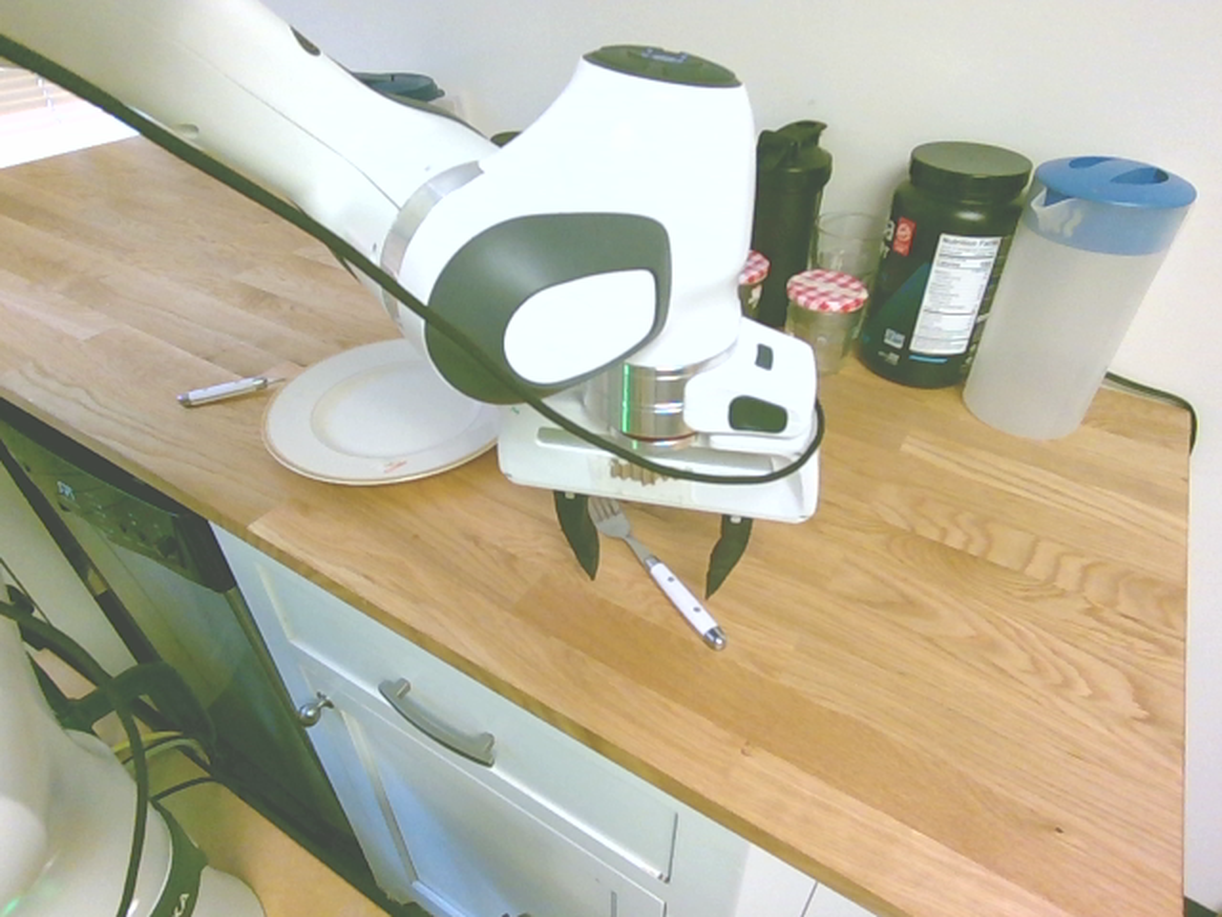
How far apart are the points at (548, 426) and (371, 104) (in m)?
0.194
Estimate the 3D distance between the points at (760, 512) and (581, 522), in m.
0.123
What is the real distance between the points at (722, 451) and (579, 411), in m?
0.086
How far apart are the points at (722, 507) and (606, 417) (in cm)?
10.1
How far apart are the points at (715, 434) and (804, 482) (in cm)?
6.1
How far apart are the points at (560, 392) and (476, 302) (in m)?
0.057
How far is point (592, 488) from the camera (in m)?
0.473
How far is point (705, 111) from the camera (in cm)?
30.0
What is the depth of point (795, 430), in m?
0.391
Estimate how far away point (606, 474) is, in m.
0.463
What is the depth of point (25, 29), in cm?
19.6
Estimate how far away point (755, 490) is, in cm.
44.3
